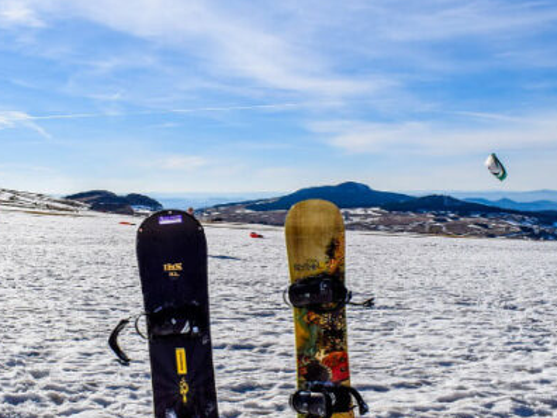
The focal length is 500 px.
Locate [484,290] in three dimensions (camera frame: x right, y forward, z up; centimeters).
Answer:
(557, 1502, -226)

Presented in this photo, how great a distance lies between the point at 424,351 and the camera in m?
8.17

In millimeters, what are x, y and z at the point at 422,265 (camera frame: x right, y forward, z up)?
(5706, 21641, -2300)

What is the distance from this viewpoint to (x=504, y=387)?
21.8 feet

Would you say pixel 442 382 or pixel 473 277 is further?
pixel 473 277

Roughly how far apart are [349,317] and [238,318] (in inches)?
91.7

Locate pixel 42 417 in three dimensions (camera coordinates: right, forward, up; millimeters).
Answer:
(-2353, 4677, -2092)

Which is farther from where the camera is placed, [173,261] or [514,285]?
[514,285]

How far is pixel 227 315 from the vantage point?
9863mm

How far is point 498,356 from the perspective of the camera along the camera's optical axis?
8.06 m

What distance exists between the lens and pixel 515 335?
952 centimetres

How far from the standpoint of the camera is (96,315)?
29.9 feet

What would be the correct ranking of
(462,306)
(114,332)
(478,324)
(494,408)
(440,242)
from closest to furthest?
(114,332) < (494,408) < (478,324) < (462,306) < (440,242)

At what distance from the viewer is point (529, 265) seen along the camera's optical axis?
77.6ft

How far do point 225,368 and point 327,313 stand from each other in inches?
97.1

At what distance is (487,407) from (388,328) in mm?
3691

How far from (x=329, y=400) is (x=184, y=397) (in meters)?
1.27

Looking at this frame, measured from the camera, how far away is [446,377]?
691cm

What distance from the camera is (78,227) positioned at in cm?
4010

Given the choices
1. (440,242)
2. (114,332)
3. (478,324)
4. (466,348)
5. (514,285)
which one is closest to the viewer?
(114,332)

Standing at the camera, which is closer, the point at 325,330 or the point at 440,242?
the point at 325,330

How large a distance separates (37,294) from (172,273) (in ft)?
25.0

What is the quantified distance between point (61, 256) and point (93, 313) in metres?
9.99
